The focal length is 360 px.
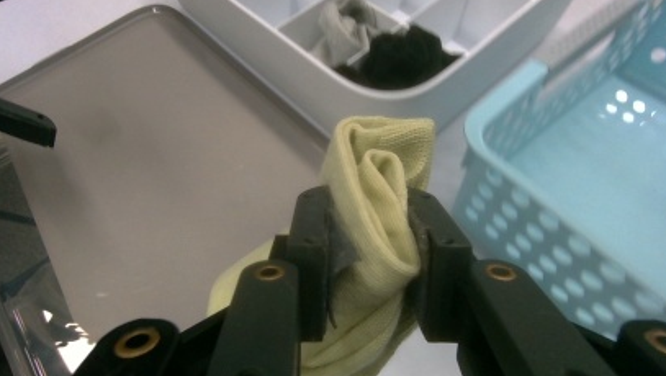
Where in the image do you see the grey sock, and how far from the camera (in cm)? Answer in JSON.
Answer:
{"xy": [344, 31], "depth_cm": 23.2}

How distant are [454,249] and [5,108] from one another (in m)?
0.286

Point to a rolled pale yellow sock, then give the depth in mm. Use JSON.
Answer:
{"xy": [385, 159], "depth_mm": 97}

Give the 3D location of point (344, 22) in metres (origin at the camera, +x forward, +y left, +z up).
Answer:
(0.240, -0.008, 0.112)

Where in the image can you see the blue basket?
(557, 200)

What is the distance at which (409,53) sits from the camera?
0.220 meters

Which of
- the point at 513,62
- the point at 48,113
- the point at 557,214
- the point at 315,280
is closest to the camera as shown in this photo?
the point at 315,280

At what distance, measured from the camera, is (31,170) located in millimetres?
273

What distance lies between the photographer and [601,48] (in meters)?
0.257

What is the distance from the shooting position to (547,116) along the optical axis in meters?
0.236

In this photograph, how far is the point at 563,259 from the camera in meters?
0.164

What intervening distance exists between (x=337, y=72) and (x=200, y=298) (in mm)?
164

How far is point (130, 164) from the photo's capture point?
27.1cm

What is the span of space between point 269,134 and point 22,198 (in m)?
0.191

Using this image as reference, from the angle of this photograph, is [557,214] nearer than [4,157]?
Yes

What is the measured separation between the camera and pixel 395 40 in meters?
0.226

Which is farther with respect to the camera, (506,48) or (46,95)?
(46,95)

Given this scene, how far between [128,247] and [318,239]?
215mm

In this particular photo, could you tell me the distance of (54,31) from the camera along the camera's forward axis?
13.95 inches

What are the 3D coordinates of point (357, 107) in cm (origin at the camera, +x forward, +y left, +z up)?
(20.2, -1.4, 4.6)
